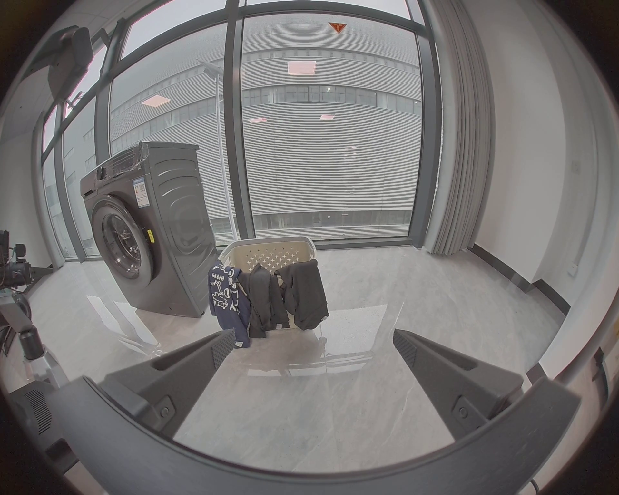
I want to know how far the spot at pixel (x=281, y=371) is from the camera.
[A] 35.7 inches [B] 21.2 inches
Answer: [B]
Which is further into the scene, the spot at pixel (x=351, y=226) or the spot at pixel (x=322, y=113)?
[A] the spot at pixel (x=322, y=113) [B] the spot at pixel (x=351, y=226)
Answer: [B]
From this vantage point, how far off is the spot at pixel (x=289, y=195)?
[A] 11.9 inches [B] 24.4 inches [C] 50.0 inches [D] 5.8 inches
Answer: [C]
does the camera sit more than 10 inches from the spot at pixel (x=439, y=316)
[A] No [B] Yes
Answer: [B]
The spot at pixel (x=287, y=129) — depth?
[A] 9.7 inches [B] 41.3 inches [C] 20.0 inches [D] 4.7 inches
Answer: [B]
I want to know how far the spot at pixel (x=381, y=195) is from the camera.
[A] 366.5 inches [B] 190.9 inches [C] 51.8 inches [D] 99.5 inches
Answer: [C]
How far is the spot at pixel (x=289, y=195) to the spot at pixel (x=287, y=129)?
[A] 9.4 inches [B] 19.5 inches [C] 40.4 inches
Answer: [B]
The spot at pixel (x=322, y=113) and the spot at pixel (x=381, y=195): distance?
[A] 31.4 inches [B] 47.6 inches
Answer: [A]
